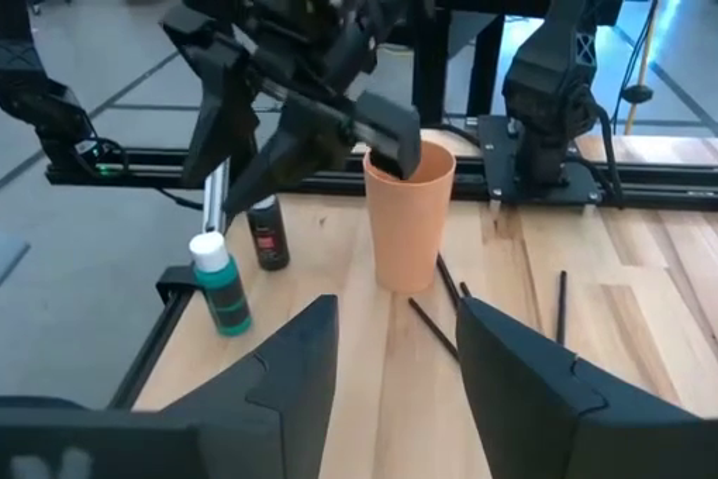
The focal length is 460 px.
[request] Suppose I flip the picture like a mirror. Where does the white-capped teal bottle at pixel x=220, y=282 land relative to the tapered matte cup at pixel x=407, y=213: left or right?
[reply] right
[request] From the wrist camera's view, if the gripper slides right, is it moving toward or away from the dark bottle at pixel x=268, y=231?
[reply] away from
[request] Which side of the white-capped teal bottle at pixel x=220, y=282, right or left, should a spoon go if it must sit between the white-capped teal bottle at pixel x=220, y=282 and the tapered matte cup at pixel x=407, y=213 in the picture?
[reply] right
